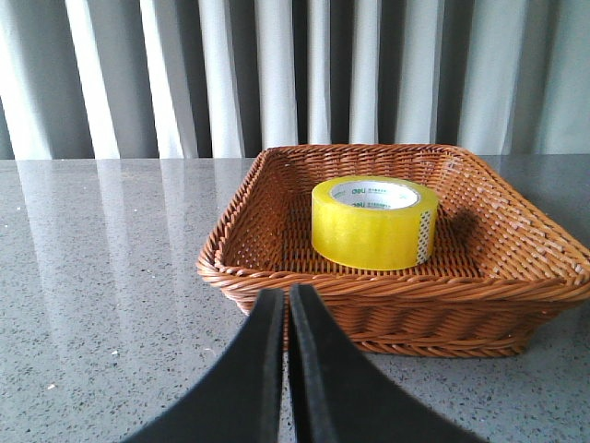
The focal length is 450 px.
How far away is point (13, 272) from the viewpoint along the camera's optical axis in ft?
1.374

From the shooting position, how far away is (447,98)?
763mm

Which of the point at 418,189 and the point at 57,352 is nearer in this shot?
the point at 57,352

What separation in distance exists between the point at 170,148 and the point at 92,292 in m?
0.448

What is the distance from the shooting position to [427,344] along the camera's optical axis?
289 mm

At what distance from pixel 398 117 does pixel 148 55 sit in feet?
1.391

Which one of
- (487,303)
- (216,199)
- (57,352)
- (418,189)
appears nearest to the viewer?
(487,303)

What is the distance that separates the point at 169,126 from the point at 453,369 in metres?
0.630

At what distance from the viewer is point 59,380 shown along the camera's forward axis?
283 mm

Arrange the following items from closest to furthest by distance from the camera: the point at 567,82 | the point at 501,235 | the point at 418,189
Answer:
the point at 501,235 < the point at 418,189 < the point at 567,82

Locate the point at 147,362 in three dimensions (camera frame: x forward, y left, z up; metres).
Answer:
(0.297, 0.097, -0.105)

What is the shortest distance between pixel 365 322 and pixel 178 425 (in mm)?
229

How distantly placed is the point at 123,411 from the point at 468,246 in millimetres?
305

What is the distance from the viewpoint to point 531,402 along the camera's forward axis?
25.6cm

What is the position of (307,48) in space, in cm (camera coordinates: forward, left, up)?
(74.5, -1.9, 25.0)

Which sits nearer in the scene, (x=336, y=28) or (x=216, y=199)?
(x=216, y=199)

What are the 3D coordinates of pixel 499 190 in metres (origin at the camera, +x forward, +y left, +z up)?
(0.401, -0.179, 0.009)

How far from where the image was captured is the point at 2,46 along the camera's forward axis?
0.735 meters

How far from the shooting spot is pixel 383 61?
744 mm

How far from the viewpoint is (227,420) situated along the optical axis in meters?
0.062

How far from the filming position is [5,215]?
1.832 feet

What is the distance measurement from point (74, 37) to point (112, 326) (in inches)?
22.75

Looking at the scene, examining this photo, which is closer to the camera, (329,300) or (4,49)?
(329,300)
